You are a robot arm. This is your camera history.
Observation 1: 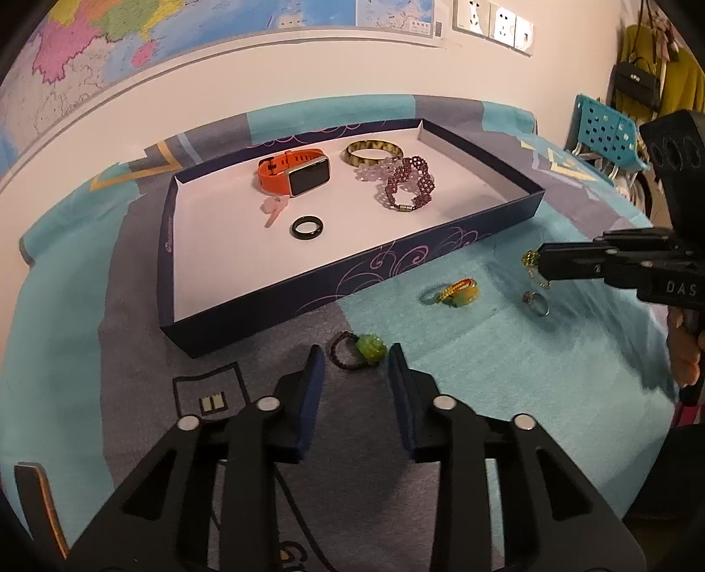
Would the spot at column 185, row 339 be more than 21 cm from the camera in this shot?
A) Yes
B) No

B

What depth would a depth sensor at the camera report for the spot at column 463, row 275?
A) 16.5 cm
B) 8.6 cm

A

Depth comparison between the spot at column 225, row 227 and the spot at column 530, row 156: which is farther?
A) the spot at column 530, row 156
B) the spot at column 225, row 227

A

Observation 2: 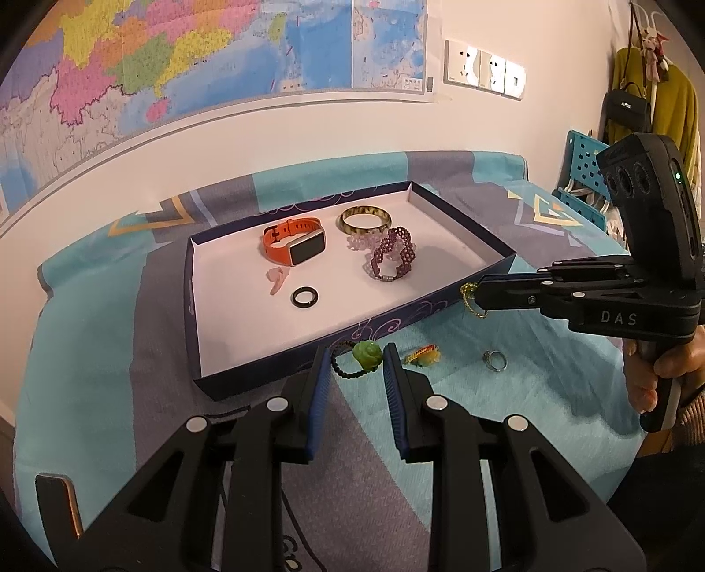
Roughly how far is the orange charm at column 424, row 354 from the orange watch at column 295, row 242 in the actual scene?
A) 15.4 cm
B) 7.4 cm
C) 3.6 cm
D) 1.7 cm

A

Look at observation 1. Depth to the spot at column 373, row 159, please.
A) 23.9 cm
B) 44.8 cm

A

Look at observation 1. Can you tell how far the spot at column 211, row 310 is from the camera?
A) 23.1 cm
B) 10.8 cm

B

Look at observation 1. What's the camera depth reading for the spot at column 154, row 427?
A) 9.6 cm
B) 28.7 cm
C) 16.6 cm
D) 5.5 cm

A

